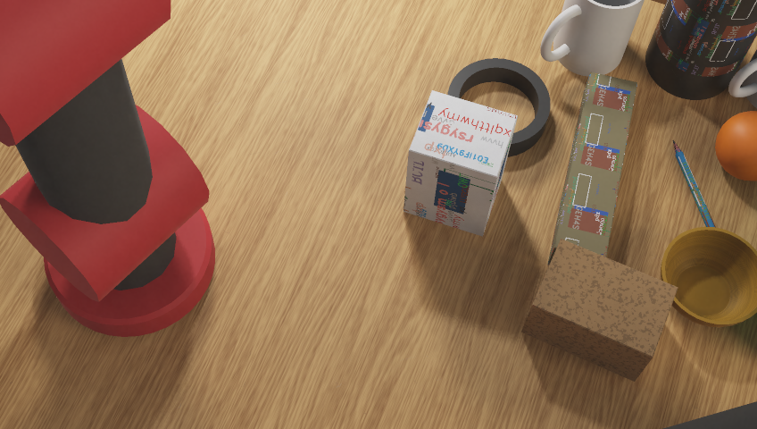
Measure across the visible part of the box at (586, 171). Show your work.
Actual size: about 4.7 cm
Endpoints: (568, 168), (620, 178)
Size in the image = sqrt((620 - 568)^2 + (178 - 168)^2) = 53 px
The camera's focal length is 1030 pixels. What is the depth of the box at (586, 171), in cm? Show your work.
Depth = focal length * actual size / size in the image = 1030 * 4.7 / 53 = 91.3 cm
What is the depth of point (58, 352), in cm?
87.6
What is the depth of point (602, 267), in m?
0.855
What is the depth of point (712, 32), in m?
0.918
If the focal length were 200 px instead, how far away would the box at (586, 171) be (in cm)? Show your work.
Depth = focal length * actual size / size in the image = 200 * 4.7 / 53 = 17.7 cm
